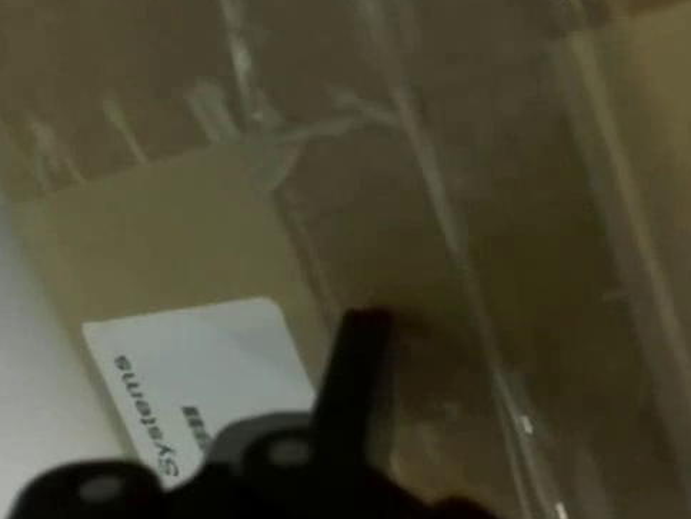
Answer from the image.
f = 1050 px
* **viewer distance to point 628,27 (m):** 0.11
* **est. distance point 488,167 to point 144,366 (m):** 0.09
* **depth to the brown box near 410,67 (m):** 0.13
